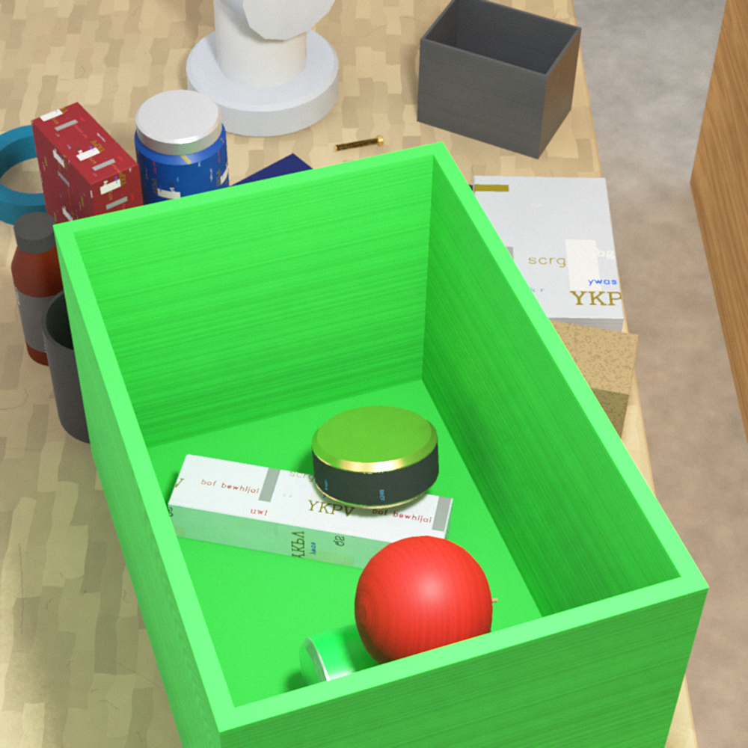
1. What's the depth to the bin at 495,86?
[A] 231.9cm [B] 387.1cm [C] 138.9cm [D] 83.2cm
[C] 138.9cm
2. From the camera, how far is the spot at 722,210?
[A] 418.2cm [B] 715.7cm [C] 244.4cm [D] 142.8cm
[C] 244.4cm
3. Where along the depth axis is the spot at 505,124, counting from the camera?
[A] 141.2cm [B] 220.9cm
[A] 141.2cm
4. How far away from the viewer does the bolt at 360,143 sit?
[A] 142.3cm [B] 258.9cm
[A] 142.3cm
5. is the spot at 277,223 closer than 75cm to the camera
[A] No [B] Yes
[A] No
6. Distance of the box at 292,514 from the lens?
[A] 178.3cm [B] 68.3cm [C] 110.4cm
[C] 110.4cm
